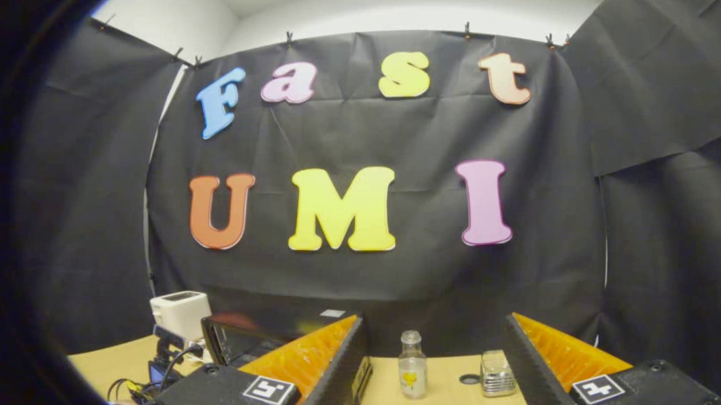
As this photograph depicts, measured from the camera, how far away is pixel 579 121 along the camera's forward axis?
2.495 ft

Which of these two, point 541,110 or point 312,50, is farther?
point 312,50

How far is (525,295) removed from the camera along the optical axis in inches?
29.18

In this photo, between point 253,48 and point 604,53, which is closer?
point 604,53

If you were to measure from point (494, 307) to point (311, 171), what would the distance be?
80.1cm

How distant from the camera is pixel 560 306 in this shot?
2.259 feet

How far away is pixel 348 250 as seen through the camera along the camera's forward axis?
882 millimetres

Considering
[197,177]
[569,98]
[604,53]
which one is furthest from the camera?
[197,177]

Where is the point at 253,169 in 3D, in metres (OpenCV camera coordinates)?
(-0.406, -0.138, 0.988)

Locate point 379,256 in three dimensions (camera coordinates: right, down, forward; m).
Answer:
(0.056, 0.191, 0.860)

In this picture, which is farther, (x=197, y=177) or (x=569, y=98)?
(x=197, y=177)

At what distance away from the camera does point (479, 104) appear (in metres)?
0.876

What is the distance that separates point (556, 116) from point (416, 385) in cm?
108.0

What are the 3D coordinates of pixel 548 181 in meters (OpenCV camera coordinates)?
(0.620, -0.087, 0.780)

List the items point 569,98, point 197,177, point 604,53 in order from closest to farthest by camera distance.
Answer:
point 604,53 < point 569,98 < point 197,177

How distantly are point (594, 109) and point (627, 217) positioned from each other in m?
0.472

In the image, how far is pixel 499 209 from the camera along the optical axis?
80.7 cm

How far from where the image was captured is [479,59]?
933 mm

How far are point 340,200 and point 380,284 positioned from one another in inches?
12.99

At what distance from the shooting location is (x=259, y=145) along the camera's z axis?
1.000 m

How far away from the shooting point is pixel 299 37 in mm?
1144

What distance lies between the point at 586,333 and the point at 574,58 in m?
1.238

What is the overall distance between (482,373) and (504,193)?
617 millimetres
